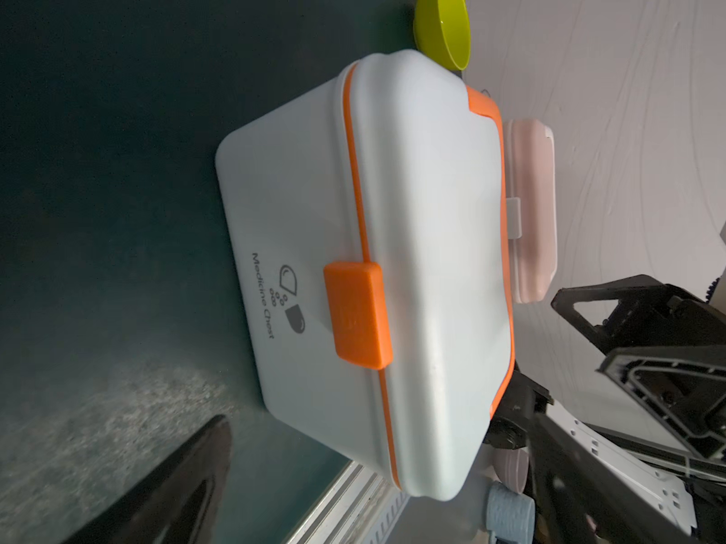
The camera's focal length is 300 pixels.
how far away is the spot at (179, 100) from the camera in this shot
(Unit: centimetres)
19.5 cm
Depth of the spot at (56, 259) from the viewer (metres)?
0.156 m
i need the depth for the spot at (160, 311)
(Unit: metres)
0.190 m
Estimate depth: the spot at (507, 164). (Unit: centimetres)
34.5 cm
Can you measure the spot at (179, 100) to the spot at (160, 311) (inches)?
4.8 in
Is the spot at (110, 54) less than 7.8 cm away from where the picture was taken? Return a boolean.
false
